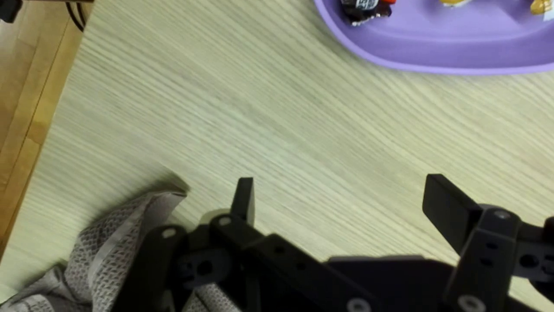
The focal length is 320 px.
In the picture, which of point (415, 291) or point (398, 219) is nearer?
point (415, 291)

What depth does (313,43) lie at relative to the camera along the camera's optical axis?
0.206 meters

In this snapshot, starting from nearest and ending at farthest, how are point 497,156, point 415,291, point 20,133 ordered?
point 415,291
point 497,156
point 20,133

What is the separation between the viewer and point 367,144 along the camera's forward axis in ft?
0.761

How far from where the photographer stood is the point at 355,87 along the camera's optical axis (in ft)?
0.708

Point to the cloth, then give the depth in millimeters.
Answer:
[117, 247], 226 millimeters

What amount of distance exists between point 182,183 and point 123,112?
7.0cm

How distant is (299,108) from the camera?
0.225 meters

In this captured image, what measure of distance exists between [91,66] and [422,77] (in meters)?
0.229

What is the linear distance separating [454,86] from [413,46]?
43 mm

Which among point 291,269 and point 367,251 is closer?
point 291,269

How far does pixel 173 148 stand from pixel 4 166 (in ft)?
4.306

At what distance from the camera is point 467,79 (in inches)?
8.19

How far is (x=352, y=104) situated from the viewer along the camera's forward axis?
0.221m

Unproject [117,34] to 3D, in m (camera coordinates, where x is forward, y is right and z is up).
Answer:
(0.214, -0.110, 0.080)

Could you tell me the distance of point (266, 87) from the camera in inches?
8.68

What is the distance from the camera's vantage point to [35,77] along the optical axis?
1.011m

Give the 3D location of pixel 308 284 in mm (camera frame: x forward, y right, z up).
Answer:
(76, 7, -32)
